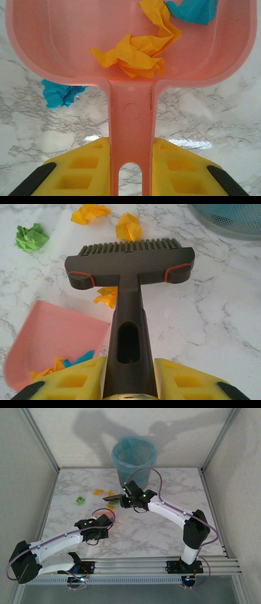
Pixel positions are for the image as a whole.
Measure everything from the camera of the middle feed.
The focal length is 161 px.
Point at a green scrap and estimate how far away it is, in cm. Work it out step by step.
Pixel: (31, 238)
Edges: (30, 227), (33, 250)
Apparent size = sqrt((33 - 30)^2 + (250 - 227)^2) = 23 px
Physical size ≈ 4.5 cm
Depth = focal length * physical size / apparent size = 161 * 4.5 / 23 = 31.5 cm
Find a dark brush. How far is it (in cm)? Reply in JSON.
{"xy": [130, 273], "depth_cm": 14.5}
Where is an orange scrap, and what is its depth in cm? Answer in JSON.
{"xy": [107, 297], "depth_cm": 25.4}
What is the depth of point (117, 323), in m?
0.099
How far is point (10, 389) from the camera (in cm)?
30.6
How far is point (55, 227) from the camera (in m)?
0.338
